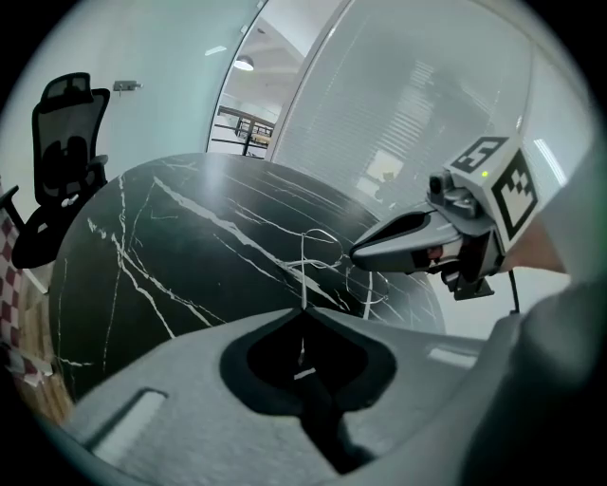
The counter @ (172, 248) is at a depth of 0.12 m.
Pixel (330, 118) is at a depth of 0.58 m.
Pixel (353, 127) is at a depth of 0.55 m.
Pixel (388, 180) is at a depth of 0.56 m.
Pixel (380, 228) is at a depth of 0.16 m.
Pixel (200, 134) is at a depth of 1.00 m.
